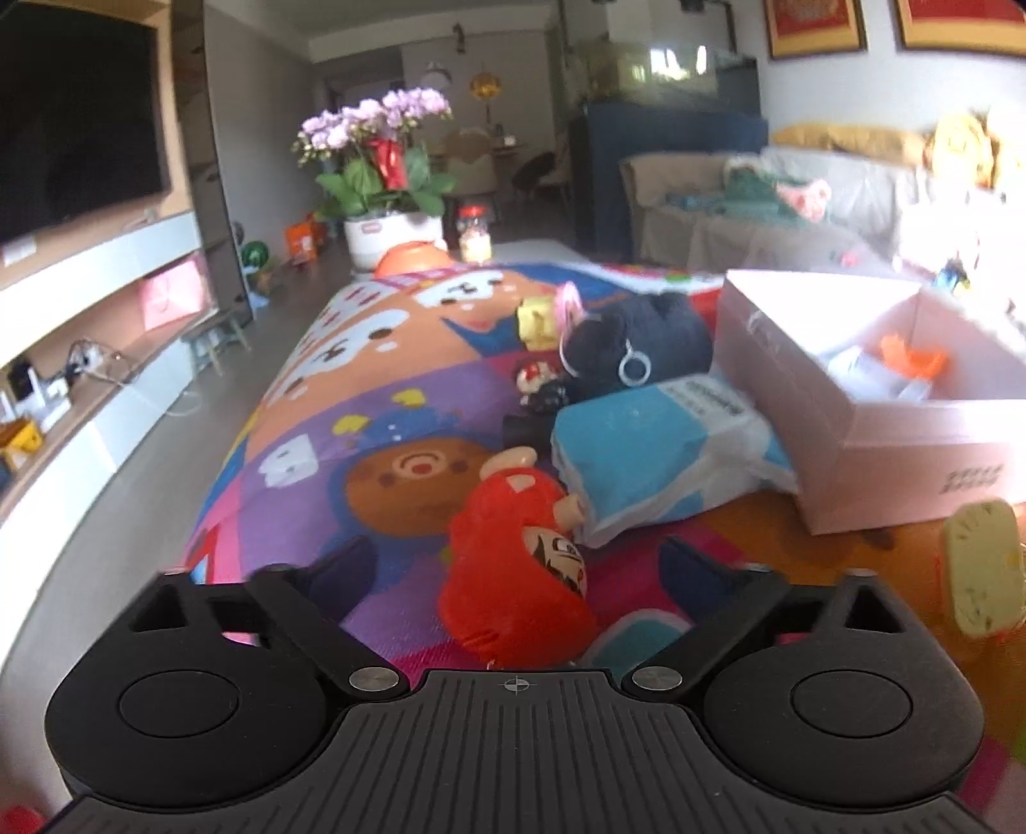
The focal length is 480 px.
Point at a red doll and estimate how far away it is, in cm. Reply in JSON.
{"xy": [520, 552], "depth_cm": 13.7}
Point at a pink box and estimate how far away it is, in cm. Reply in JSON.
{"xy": [898, 437], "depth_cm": 14.6}
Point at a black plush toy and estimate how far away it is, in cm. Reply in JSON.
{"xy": [635, 340], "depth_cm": 24.9}
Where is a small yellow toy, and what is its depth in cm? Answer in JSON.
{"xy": [537, 318], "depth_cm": 34.2}
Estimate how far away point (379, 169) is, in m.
1.030
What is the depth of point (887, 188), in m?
1.090
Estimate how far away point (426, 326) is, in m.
0.399
